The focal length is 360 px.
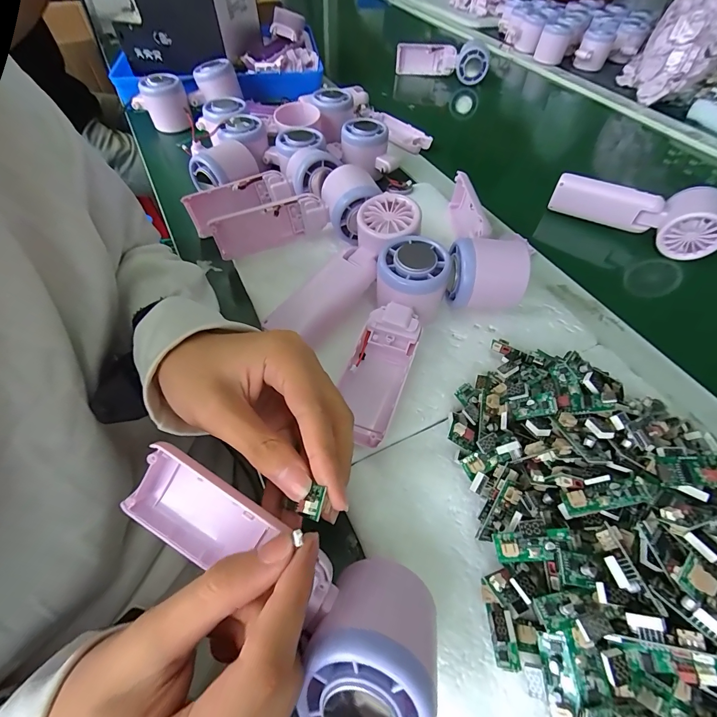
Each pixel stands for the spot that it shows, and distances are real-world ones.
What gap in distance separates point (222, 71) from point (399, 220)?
0.413 metres

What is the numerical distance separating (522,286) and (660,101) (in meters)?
0.601

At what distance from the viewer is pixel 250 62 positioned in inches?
21.23

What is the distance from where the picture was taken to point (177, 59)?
53.7cm

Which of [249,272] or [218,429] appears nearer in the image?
[218,429]

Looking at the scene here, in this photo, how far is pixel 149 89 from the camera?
47.9 cm

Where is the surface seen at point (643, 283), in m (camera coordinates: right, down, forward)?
(0.329, -0.087, 0.415)

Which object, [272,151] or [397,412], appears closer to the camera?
[397,412]

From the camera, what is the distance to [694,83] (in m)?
0.564

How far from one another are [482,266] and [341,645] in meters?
0.258

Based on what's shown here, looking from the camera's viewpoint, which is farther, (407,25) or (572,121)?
(407,25)

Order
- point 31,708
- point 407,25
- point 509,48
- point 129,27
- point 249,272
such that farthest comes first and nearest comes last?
point 407,25, point 509,48, point 129,27, point 249,272, point 31,708

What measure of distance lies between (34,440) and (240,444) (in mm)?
132

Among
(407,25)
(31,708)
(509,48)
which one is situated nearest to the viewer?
(31,708)

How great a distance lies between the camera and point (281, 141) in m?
0.401

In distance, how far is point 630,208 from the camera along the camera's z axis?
1.249 feet

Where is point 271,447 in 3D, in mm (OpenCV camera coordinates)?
(-43, 44, 178)

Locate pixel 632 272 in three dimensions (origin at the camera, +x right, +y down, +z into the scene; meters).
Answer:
(0.315, -0.099, 0.413)

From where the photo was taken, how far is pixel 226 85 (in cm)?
50.0

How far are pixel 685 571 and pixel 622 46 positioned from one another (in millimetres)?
941

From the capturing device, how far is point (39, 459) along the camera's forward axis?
0.214 meters

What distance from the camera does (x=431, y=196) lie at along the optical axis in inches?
16.53

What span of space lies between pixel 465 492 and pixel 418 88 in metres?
0.746
